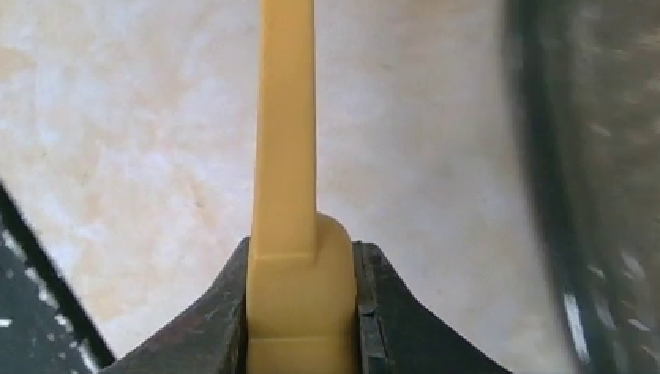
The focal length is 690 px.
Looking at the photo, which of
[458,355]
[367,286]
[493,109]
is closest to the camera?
[458,355]

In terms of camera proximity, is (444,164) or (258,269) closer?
(258,269)

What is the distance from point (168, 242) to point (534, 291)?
135 millimetres

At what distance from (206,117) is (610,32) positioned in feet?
0.487

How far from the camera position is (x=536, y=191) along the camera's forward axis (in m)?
0.175

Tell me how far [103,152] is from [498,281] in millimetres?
154

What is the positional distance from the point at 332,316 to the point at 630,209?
9.3 cm

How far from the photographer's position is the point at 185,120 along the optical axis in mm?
255

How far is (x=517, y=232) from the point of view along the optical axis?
0.775 feet

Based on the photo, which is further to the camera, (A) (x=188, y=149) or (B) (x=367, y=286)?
(A) (x=188, y=149)

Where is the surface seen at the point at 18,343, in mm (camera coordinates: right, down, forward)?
(-124, 62, 274)

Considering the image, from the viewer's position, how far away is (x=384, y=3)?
23.7 centimetres

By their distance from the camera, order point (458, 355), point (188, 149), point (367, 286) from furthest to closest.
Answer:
point (188, 149), point (367, 286), point (458, 355)

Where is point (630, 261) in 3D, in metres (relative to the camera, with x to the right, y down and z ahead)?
(0.071, 0.017, 0.161)

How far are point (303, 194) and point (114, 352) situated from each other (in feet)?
0.638

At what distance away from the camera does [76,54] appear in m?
0.260

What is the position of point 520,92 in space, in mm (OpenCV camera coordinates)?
(48, -24, 172)

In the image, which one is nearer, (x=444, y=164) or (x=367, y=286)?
(x=367, y=286)

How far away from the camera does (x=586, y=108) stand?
0.159 meters

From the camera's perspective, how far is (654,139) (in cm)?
15.6

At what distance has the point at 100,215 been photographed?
0.868 feet

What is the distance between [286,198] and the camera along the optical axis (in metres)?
0.103
